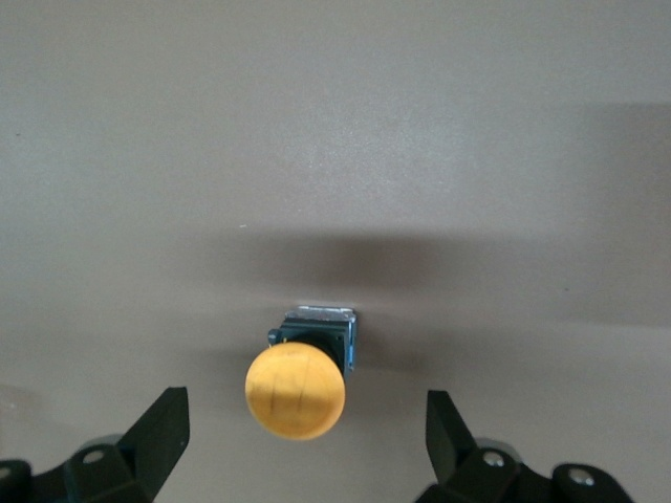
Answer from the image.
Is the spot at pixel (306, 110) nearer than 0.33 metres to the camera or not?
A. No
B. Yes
B
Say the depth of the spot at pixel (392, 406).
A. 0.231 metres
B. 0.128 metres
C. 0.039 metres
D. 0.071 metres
A
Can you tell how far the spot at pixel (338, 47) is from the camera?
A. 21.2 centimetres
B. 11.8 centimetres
A
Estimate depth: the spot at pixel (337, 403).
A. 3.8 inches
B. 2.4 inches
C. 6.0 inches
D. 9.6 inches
C
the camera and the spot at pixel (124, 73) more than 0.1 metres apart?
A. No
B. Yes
B
